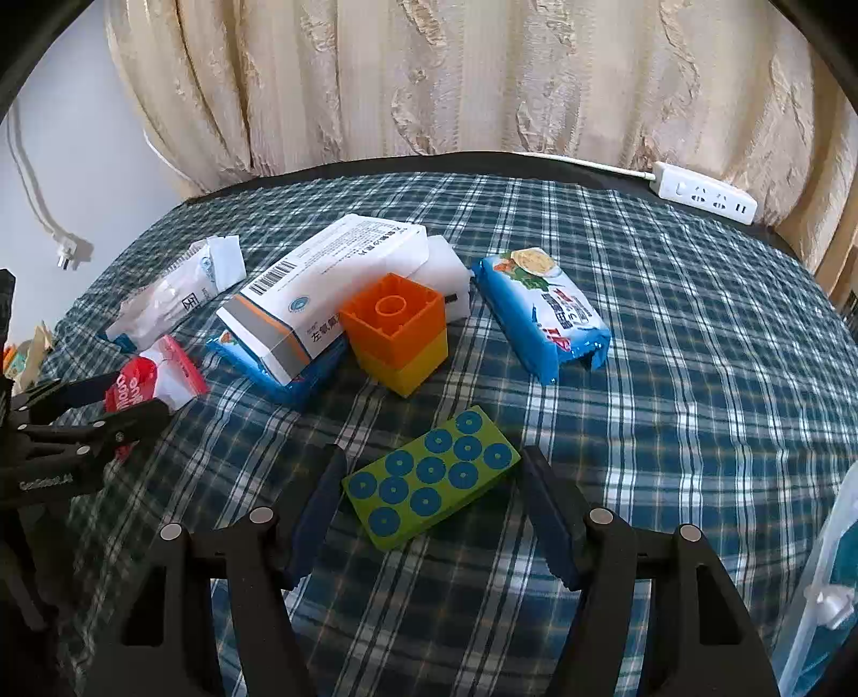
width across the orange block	3.8 cm
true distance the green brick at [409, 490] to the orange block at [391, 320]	6.4 cm
